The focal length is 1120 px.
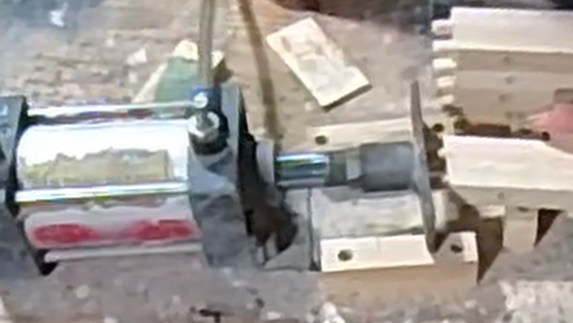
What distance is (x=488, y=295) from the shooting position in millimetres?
767

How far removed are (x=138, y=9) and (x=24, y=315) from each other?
292 mm

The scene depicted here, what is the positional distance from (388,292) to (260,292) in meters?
0.09

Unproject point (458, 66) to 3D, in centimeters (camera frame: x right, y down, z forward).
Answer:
(12.3, -6.8, 79.7)

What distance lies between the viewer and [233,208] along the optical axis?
724 millimetres

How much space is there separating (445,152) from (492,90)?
6.7 centimetres

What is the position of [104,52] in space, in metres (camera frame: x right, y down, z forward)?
(-0.147, -0.088, 0.925)

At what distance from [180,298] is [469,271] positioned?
0.20 metres

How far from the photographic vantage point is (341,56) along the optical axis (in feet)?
2.97

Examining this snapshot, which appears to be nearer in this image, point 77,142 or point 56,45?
point 77,142

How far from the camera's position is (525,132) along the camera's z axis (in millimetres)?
810

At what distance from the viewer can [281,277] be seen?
0.79m

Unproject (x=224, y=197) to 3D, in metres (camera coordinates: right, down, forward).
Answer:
(-0.040, 0.023, 0.718)

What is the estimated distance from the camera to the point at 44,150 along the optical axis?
2.473 ft

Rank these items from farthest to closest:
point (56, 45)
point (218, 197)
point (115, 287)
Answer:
point (56, 45) → point (115, 287) → point (218, 197)

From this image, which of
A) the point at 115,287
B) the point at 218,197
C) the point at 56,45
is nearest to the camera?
the point at 218,197

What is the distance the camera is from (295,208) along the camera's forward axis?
0.82m

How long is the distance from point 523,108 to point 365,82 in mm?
142

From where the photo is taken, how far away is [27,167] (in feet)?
2.46

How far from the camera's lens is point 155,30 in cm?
93.5

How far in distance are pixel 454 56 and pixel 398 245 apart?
14.3cm

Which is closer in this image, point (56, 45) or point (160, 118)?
point (160, 118)
